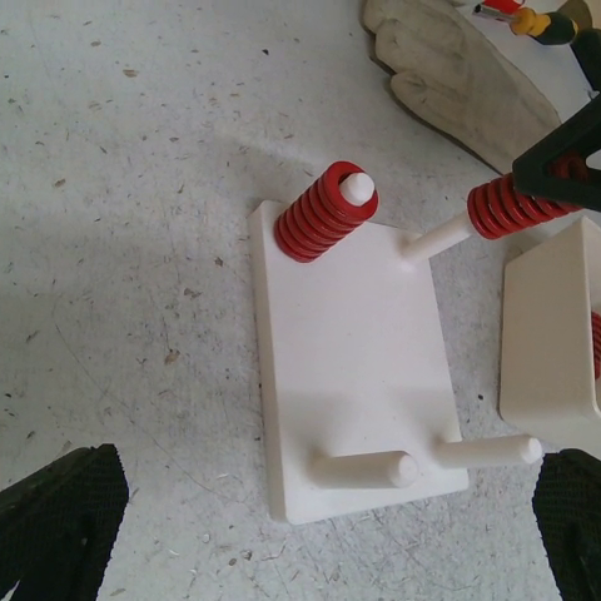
Input: In the wrist view, how should the gripper be shifted to sit in line with the red spring at (319, 218) in centimetres?
Output: Move 0.8 centimetres to the left and 1.2 centimetres up to align with the red spring at (319, 218).
Input: Hey, is the white base plate at (353, 356) within 26 centimetres of your fingertips right now? Reply YES or NO.
Output: YES
Input: How far does the hand have to reach forward to get level with the red spring at (319, 218) in centimetres?
Output: Something like 14.6 centimetres.
